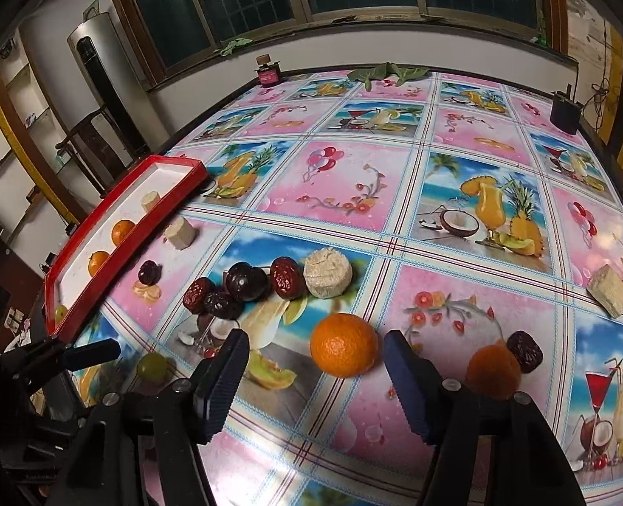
| farther of pixel (375,407) and pixel (461,242) | pixel (461,242) |
| depth separation pixel (137,418) to pixel (454,316) | 9.1 centimeters |
| pixel (158,83) distance from lens | 146.7 centimeters |
| depth of pixel (191,422) | 5.9 centimeters |
